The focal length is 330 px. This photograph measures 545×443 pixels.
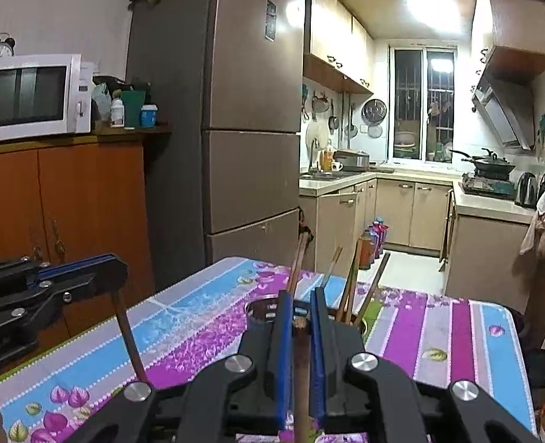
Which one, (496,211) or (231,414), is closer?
(231,414)

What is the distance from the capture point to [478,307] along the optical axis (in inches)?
23.84

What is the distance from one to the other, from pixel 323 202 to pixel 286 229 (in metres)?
0.576

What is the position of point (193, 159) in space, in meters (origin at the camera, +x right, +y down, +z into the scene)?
(-0.268, -0.207, 1.064)

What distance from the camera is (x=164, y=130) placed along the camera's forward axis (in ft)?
3.525

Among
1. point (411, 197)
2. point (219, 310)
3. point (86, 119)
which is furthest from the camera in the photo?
point (411, 197)

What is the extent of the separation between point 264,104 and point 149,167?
0.513 meters

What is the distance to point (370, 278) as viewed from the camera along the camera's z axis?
2.501 metres

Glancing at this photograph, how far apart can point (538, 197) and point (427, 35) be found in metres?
2.294

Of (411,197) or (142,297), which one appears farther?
(411,197)

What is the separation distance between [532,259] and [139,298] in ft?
6.088

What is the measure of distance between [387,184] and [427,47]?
66.09 inches

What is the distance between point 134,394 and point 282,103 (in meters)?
1.321

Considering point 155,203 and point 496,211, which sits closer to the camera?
point 155,203

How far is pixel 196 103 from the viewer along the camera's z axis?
101.5cm

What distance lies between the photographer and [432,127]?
320.1cm

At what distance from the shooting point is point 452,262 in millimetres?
1548

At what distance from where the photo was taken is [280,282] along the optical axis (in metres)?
0.784

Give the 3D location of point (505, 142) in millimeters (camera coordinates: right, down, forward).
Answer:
(1901, -658, 2109)

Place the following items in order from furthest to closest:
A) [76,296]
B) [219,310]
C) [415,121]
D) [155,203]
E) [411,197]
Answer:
1. [415,121]
2. [411,197]
3. [155,203]
4. [219,310]
5. [76,296]

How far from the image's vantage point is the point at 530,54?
3.654ft

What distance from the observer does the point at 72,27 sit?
977mm

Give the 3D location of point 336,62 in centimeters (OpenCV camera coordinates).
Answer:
(47.0, -122.0, 224.3)
